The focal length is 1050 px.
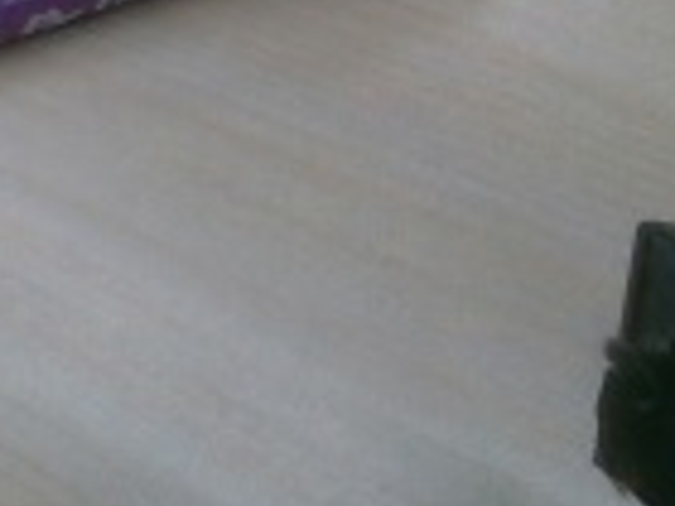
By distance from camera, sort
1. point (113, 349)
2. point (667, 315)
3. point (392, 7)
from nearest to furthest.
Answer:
1. point (667, 315)
2. point (113, 349)
3. point (392, 7)

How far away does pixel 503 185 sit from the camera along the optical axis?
15.4cm

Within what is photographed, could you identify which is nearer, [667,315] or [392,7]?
[667,315]

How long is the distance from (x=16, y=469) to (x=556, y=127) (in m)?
0.090

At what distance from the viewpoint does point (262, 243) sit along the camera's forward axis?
0.476ft

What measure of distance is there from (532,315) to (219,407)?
4.3cm

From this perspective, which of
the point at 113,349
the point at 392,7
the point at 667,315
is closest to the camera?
the point at 667,315

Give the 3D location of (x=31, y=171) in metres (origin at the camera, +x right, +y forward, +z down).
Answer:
(-0.044, 0.146, -0.012)

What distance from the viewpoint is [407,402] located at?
0.137 meters

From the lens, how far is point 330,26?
0.539 feet

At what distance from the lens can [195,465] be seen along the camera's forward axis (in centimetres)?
13.0

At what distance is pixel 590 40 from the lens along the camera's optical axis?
0.552 feet

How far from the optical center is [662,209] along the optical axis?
155 millimetres

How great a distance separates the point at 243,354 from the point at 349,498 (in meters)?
0.022

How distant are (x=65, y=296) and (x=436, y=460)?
2.04 inches

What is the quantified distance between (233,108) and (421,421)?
0.173 ft

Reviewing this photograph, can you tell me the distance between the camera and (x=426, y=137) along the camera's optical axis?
15.6 centimetres

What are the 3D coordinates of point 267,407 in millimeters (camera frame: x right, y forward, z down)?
(-9, 134, 19)

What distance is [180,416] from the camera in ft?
0.433

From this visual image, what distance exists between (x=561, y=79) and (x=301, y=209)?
4.5 cm

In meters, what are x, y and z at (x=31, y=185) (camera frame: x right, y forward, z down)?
(-0.044, 0.145, -0.010)

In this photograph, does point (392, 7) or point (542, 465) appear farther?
point (392, 7)

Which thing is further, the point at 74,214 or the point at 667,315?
the point at 74,214
